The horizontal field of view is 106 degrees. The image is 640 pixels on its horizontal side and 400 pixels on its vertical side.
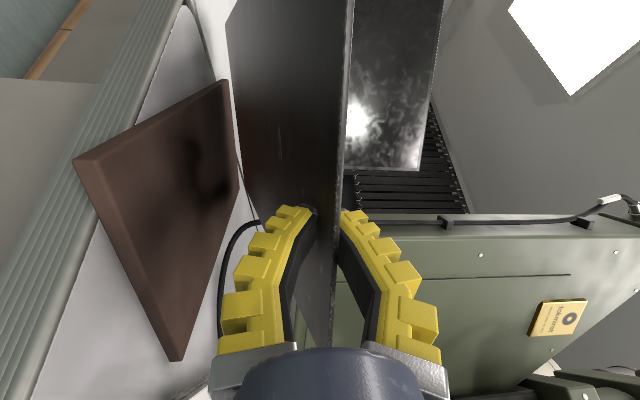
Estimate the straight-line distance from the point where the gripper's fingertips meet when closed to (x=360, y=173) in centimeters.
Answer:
281.8

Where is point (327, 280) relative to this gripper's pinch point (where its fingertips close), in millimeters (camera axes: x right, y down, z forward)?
(3, 22, 6)

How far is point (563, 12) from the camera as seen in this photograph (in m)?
1.887

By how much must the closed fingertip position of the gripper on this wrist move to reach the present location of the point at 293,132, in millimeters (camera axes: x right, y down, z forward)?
(-16, -58, 17)

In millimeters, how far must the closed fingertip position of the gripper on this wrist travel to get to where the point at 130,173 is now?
122

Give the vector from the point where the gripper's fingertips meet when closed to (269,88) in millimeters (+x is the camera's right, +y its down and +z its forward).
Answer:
(-35, -96, 47)

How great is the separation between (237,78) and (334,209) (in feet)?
0.853

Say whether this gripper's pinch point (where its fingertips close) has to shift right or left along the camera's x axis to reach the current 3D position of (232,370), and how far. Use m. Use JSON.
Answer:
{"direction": "left", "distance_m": 0.022}

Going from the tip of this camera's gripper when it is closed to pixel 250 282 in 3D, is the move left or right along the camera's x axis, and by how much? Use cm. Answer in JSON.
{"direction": "left", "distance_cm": 2.5}

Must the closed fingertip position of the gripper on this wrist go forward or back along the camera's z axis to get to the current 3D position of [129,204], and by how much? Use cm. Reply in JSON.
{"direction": "forward", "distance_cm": 2.5}

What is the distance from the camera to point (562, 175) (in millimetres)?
1925

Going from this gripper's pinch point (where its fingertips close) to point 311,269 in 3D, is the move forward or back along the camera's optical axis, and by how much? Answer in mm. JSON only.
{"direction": "forward", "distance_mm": 28}

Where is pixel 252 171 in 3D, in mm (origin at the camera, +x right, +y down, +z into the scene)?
(-84, -35, 305)

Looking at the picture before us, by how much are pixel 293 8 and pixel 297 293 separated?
0.180m

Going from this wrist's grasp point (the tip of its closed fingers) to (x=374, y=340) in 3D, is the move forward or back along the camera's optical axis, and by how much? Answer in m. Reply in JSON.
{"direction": "back", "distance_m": 0.049}

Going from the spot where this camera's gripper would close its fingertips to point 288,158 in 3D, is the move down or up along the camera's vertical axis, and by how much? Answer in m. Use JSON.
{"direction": "up", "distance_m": 0.046}

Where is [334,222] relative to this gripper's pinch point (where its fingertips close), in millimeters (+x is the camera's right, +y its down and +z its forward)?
(6, -10, -13)

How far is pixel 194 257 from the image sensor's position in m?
0.251

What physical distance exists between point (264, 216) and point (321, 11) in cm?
21.8

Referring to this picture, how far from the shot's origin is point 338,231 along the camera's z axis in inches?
4.34
